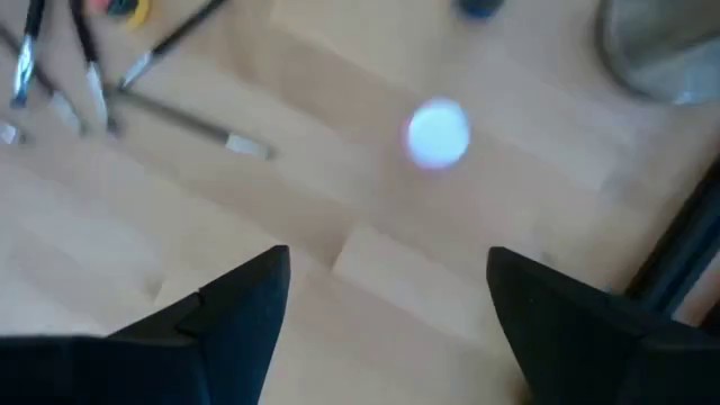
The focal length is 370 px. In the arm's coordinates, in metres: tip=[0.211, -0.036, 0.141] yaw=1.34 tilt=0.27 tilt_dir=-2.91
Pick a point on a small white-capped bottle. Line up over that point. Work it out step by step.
Small white-capped bottle: pixel (437, 134)
Going straight down, the gripper lands at: (400, 200)
Error right in the picture: about 0.017 m
Error up in the picture: about 0.041 m
Picture right, in the arm's axes = (cos(yaw), sin(yaw)) = (cos(1.34), sin(1.34)) = (0.229, 0.973)
Picture up, in the arm's axes = (-sin(yaw), cos(yaw)) = (-0.973, 0.229)
Move = error right * picture right + error up * picture up = 0.017 * (0.229, 0.973) + 0.041 * (-0.973, 0.229) = (-0.036, 0.026) m
Goal = tip + move = (0.211, -0.036) + (-0.036, 0.026) = (0.175, -0.010) m
Length of the move = sqrt((-0.036)^2 + 0.026^2) = 0.044 m
Lined up already (within 0.02 m)? 0.044 >= 0.02, so no
